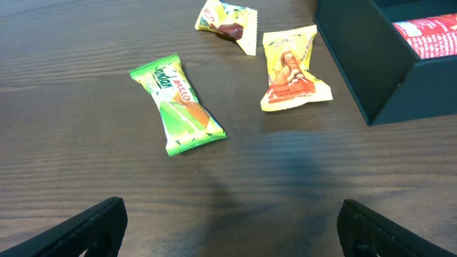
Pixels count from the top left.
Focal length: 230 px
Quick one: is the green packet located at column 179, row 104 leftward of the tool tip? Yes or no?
yes
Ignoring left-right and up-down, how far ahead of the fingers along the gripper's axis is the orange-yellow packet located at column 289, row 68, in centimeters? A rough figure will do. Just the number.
16
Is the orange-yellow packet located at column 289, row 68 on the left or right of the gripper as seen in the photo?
right
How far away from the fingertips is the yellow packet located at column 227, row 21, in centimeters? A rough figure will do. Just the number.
26
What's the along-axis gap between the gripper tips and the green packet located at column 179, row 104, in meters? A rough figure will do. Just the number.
0.14
